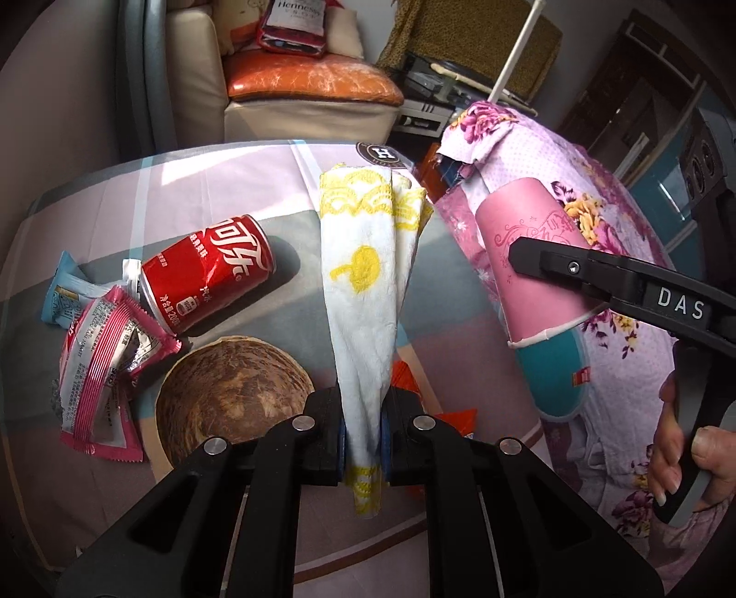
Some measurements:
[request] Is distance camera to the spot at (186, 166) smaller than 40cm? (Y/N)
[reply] Y
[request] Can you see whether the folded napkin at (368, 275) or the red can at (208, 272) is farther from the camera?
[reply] red can
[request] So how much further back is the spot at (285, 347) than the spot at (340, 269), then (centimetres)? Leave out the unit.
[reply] 11.0
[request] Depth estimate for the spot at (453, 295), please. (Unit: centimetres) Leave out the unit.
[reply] 27.5
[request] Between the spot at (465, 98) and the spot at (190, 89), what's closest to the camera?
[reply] spot at (190, 89)
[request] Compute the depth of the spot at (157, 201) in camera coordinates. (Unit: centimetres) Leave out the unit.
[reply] 23.2
